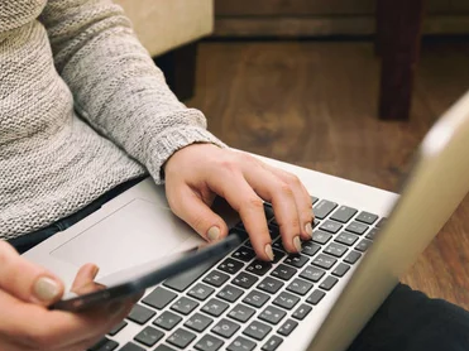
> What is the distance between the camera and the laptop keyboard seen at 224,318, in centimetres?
~74.0 cm.
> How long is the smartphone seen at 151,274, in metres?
~0.114 m.
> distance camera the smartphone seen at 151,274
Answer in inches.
~22.4 in.
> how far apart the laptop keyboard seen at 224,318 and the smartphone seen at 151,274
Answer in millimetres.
~179 mm.
